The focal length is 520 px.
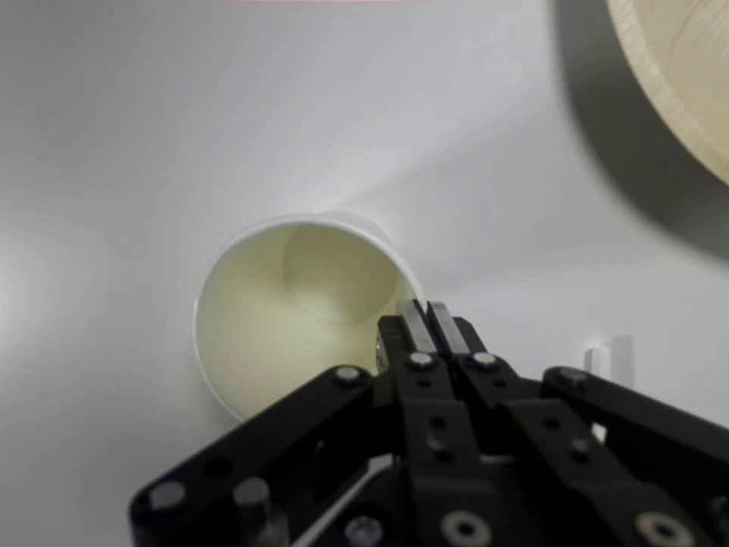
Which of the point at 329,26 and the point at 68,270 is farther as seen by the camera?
the point at 68,270

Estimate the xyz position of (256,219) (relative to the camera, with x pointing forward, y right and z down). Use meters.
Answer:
(0.246, -0.052, -0.026)

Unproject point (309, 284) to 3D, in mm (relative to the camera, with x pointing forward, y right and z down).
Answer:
(256, -28, 5)

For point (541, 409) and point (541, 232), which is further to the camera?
point (541, 232)

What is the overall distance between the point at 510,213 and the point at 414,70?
0.07 meters

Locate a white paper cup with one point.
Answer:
(255,327)

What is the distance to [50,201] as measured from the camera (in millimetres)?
252

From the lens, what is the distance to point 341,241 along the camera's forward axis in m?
0.24

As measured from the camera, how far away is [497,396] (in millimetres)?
115

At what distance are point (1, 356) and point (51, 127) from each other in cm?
14.2

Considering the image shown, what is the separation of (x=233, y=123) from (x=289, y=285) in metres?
0.08

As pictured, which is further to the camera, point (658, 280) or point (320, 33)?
point (658, 280)

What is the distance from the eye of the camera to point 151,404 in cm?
28.7

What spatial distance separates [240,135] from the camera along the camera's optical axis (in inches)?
9.21

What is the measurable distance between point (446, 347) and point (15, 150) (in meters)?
0.24

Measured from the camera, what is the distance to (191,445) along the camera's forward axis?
29.3 cm

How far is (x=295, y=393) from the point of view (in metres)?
0.11

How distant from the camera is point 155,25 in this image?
0.22 meters
